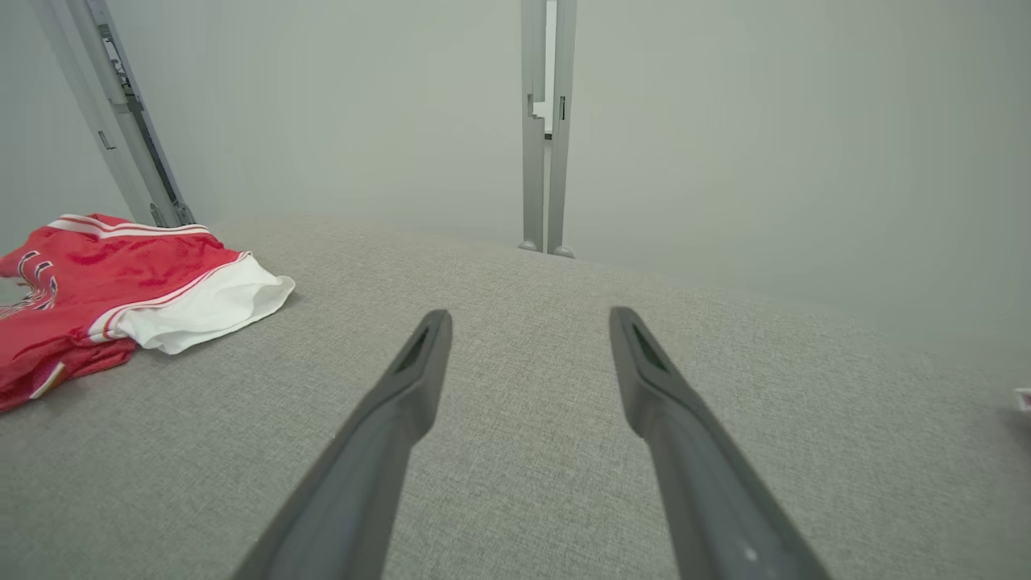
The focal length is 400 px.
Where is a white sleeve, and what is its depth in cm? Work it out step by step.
Location: (242, 292)
Edges: (136, 341), (278, 276)
Span in pixels = √((278 − 136)² + (341 − 276)²) = 156 px
Actual span ≈ 12.3 cm
Distance = focal length × actual span ÷ span in pixels = 400 × 12.3 ÷ 156 = 31.5 cm
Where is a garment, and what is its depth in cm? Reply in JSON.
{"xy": [130, 283], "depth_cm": 34.6}
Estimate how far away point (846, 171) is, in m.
0.53
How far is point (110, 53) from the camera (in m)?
0.85
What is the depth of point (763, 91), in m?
0.52
